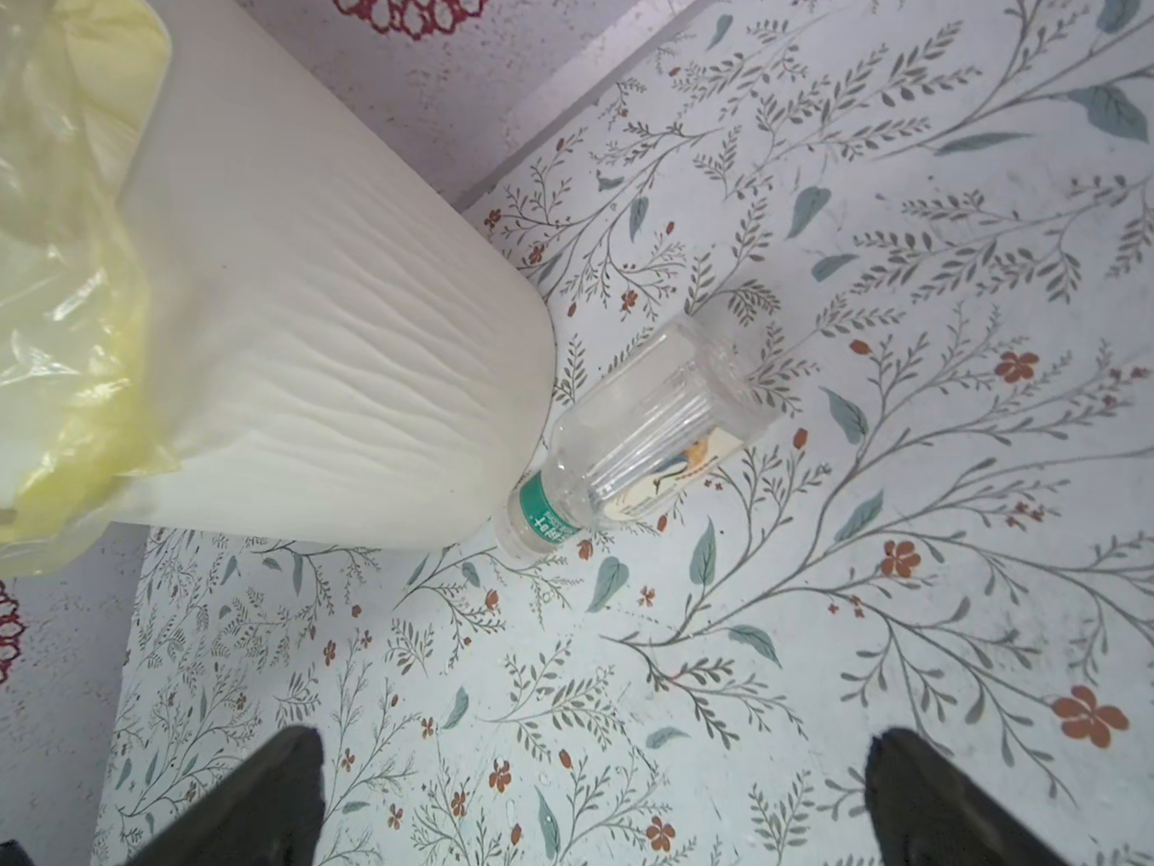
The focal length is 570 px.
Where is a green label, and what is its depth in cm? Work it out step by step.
Location: (546, 522)
Edges: (524, 484), (563, 541)
Size in pixels = sqrt((563 - 524)^2 + (541 - 484)^2) = 69 px
True size: about 3.7 cm
Distance = focal length * true size / size in pixels = 570 * 3.7 / 69 = 30.6 cm
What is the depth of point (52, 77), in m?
0.169
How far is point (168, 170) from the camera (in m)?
0.197
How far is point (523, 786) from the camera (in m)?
0.319
